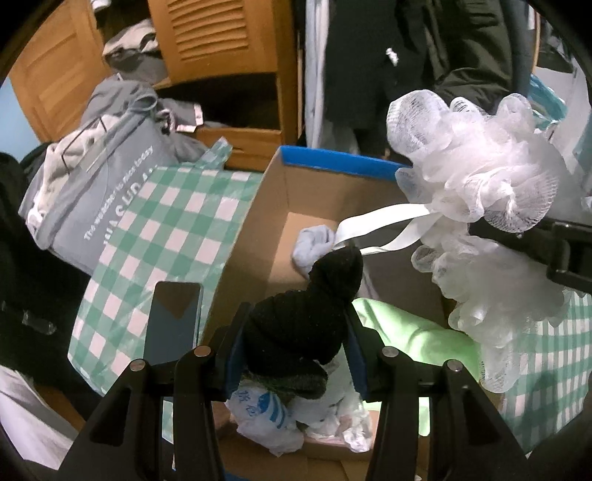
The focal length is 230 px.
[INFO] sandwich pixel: can't see any sandwich
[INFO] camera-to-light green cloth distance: 172 mm
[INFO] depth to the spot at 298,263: 225 mm
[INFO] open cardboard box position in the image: 278,207
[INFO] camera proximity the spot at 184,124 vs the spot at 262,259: the spot at 262,259
